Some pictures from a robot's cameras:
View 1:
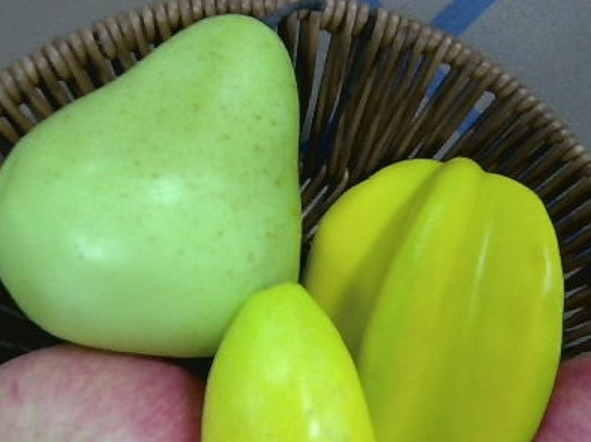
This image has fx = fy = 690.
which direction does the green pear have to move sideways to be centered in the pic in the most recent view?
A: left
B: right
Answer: B
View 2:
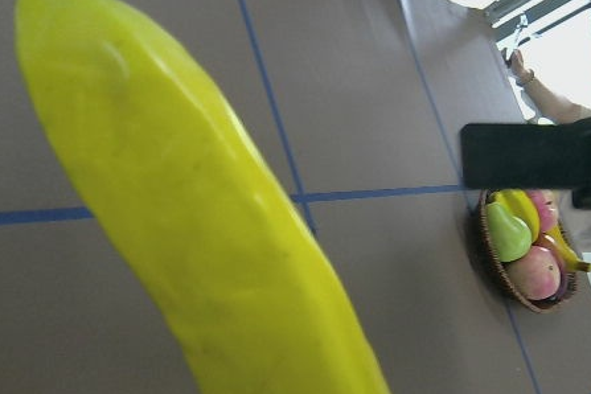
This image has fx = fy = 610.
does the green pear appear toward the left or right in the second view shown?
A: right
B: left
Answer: A
